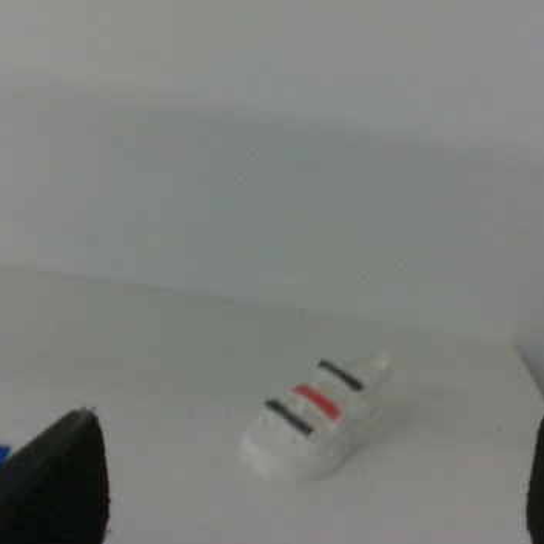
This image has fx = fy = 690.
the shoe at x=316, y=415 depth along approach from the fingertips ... 28 cm.
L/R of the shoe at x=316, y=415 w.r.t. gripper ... Right.
